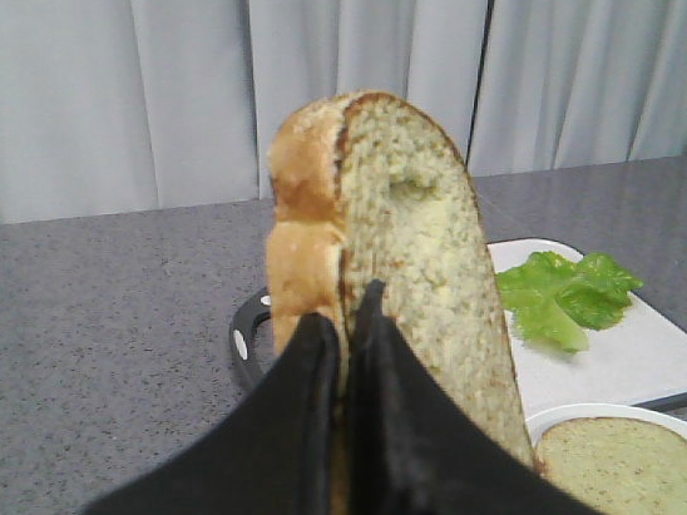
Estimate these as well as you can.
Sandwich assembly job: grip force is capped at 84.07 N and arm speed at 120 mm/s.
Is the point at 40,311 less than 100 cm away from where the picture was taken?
Yes

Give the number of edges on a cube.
12 edges

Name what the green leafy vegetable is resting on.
A flat white surface

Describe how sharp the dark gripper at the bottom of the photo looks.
Dark and out of focus

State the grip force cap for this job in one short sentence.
The grip force is capped at 84.07 N.

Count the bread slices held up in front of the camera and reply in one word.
One

